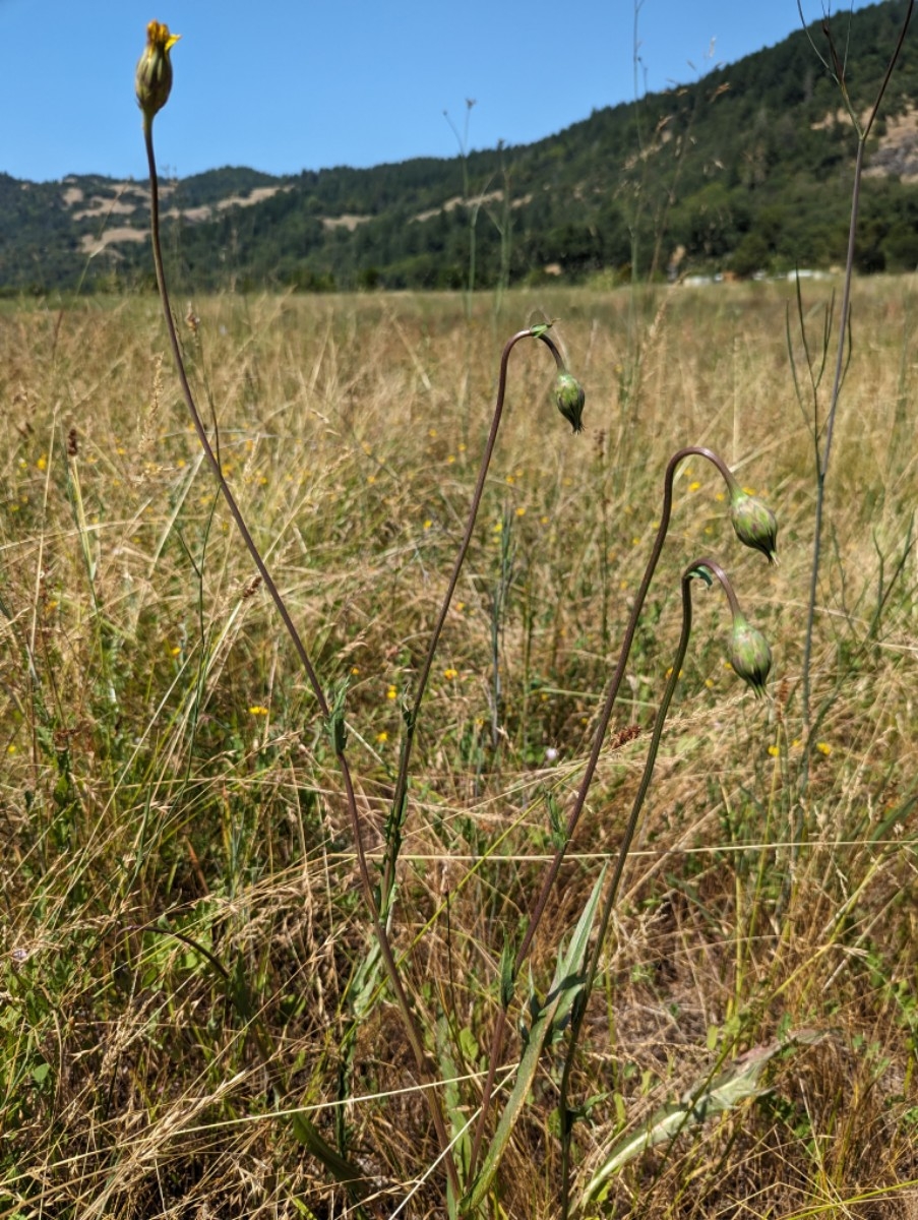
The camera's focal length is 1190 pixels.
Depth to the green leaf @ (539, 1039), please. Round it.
Approx. 13 in
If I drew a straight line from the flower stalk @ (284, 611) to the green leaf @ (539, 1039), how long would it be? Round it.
Approx. 6 in
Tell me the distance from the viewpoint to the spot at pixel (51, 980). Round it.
Approx. 16 in
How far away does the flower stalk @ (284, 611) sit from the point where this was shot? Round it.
Approx. 14 in
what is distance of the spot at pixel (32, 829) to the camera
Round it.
Approx. 19 in
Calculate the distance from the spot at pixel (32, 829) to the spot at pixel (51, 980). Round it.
Approx. 3 in
